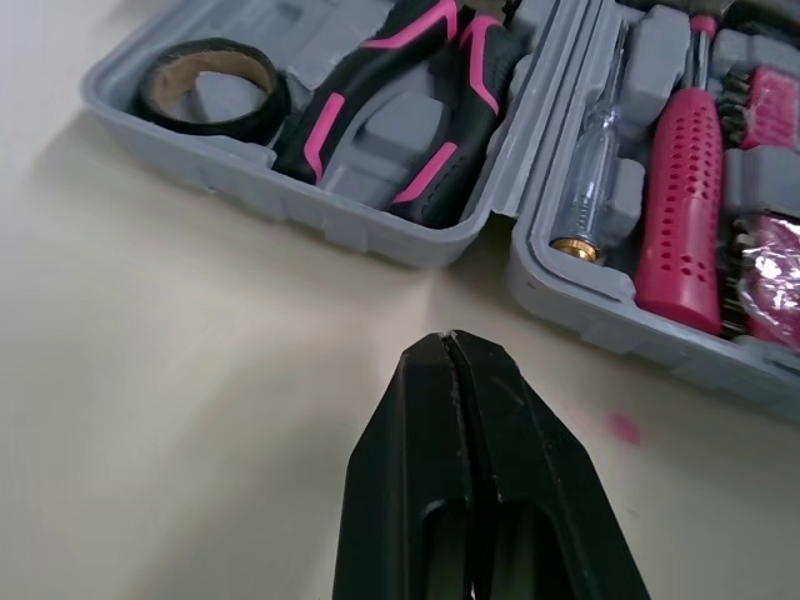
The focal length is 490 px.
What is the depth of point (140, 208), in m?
0.137
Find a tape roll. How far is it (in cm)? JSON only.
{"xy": [205, 125], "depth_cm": 13.1}
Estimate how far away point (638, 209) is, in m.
0.140
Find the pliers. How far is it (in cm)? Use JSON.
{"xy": [364, 94], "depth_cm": 14.7}
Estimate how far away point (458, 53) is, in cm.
17.0
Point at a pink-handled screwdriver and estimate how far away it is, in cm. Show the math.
Pixel: (684, 205)
Edge pixels: (648, 175), (721, 176)
Size in pixels = sqrt((721 - 648)**2 + (176 - 175)**2) = 73 px
Actual size ~ 2.1 cm
Distance = focal length * actual size / size in pixels = 490 * 2.1 / 73 = 14.1 cm
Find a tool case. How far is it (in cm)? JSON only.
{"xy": [311, 213], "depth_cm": 12.7}
